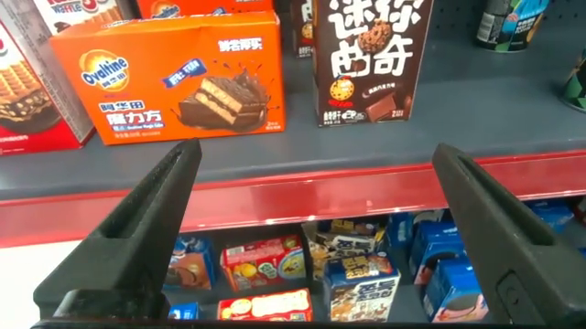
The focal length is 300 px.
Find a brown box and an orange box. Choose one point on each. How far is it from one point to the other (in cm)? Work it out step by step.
Brown box: at (372, 59), depth ≈ 25.6 cm
Orange box: at (174, 78), depth ≈ 24.6 cm
Difference across the image ≈ 16.5 cm
Depth difference = 25.6 − 24.6 = 1.0 cm
Straight-line distance = √(difference across the image² + depth difference²) = √(16.5² + 1.0²) = 16.5 cm
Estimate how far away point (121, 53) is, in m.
0.231
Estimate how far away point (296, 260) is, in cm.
56.4
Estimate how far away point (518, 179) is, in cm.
25.5
